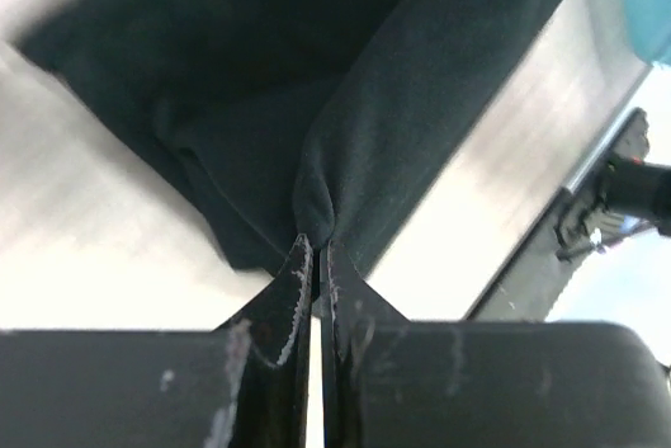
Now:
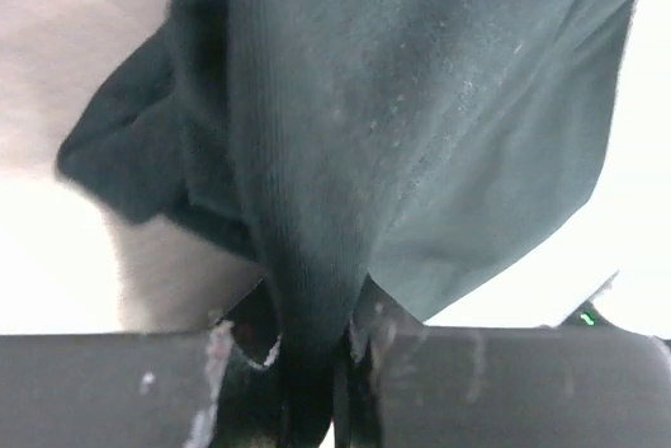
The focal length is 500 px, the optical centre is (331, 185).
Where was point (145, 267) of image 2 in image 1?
[0, 159]
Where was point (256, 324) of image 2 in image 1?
on the gripper
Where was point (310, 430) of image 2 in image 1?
on the gripper
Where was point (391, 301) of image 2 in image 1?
on the gripper
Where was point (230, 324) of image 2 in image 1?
on the gripper
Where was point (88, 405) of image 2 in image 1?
on the gripper
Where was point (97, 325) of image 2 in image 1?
out of view
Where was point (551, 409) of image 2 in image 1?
on the gripper
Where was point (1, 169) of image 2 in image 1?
out of view
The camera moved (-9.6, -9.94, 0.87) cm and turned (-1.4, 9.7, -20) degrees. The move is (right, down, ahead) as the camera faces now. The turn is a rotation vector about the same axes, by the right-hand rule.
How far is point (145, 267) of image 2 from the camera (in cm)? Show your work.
In image 1: (0, 159)
Lens distortion: small
Corrected for the turn = (0, 159) rotated by (1.4, -9.7, 20) degrees = (-102, -1)
Parallax in y = -1 − 267 = -268 px
Pixels from centre = -1 − 185 = -186 px
Depth = (focal length × move down − pixels from centre × move ahead) / parallax = (500 × (-9.94) − (-186) × 0.87) / (-268) = (-4970 − (-161.82)) / (-268) = -4808.18 / (-268) = 17.9 cm
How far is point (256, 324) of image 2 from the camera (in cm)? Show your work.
In image 1: it moves with the camera, so can't triangulate
Depth ≈ 8.5 cm
